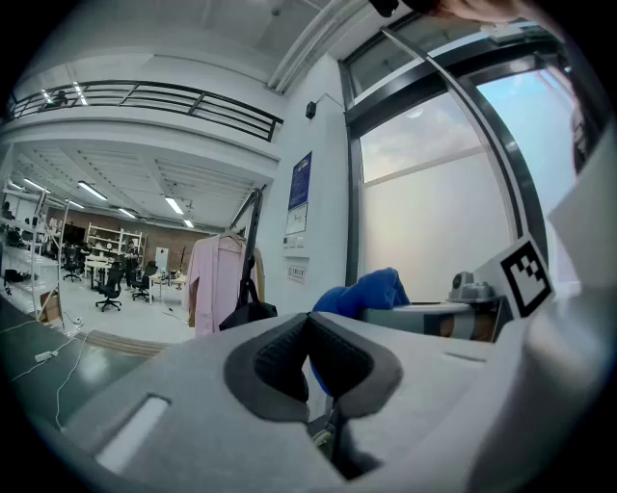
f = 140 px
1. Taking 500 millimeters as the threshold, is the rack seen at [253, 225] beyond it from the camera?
No.
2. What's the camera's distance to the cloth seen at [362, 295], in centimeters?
Approximately 13 centimeters.
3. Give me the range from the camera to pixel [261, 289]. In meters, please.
Approximately 1.11 meters.
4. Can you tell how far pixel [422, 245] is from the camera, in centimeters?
Approximately 70 centimeters.
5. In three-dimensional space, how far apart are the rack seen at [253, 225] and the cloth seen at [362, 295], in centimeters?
Approximately 36 centimeters.
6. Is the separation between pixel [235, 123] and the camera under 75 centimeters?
No.
